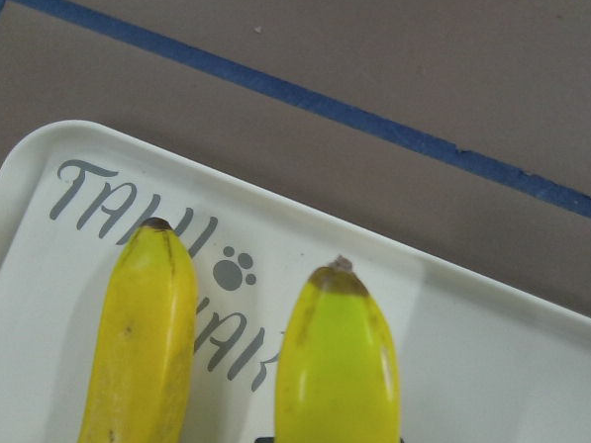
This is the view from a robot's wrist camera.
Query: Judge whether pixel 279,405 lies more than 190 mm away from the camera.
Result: no
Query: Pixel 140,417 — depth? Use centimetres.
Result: 16.9 cm
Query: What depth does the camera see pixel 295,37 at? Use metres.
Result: 0.219 m
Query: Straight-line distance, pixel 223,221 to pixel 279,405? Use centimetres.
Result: 10.4 cm
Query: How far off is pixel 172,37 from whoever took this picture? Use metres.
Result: 0.221 m
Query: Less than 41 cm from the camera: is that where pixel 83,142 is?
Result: yes
